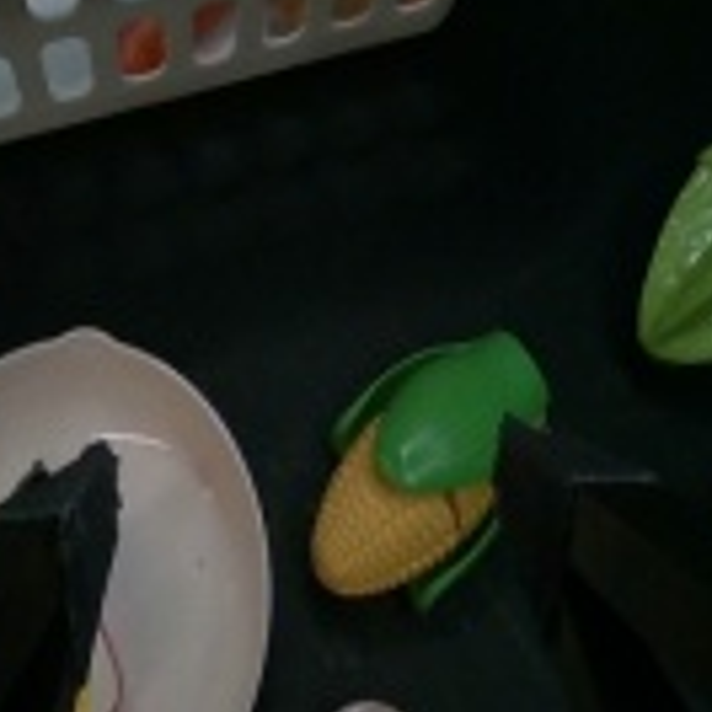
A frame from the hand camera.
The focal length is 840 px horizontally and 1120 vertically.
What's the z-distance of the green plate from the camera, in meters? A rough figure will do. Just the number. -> Green plate not visible
